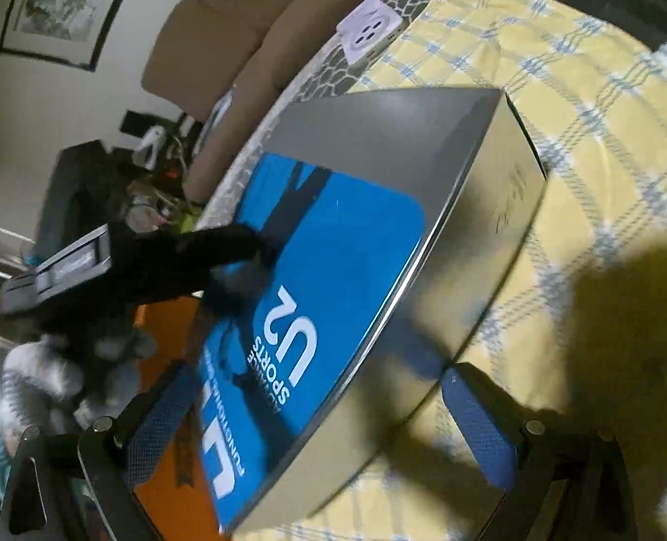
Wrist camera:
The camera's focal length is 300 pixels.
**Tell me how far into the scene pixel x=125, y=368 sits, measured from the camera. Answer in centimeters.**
~13.9 cm

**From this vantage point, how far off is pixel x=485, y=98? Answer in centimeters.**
~7.3 cm

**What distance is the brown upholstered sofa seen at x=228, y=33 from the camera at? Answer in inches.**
~37.6 in

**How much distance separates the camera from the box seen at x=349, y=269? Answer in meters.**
~0.095 m

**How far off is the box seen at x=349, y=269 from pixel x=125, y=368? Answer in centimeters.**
~15.0 cm

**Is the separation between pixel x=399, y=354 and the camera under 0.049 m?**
nope

